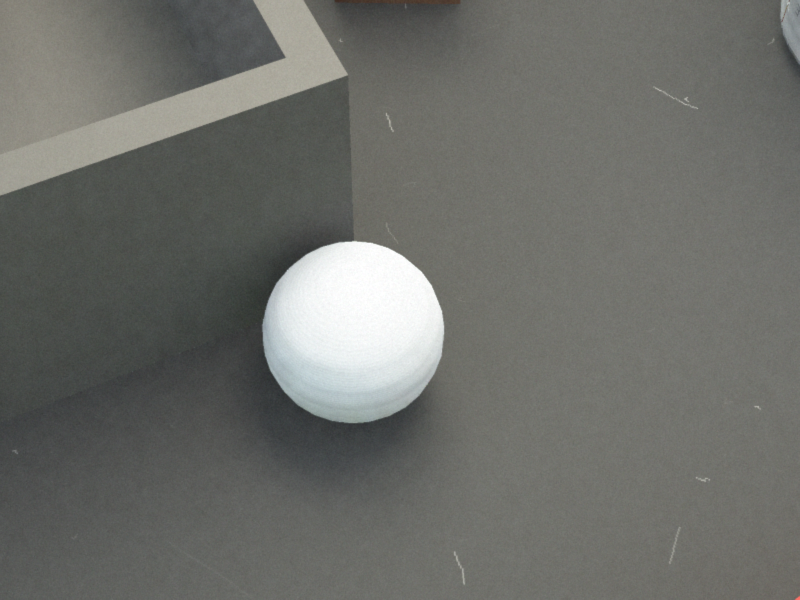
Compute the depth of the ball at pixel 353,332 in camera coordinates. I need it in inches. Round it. 11 in
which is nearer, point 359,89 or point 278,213 point 278,213
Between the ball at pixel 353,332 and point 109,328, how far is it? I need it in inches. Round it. 2 in
